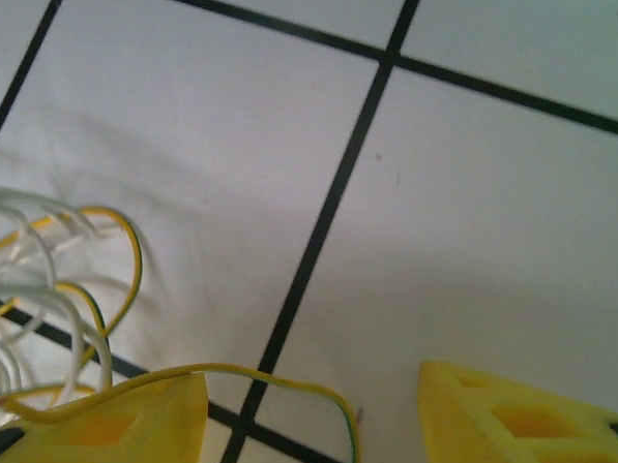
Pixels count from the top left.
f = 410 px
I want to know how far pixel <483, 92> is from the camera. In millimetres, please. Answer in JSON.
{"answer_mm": 104}

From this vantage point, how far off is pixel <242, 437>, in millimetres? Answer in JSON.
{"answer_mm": 98}

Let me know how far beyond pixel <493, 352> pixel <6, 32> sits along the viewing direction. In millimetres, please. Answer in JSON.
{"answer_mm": 26}

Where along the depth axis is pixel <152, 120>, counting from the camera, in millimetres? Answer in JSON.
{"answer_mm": 112}

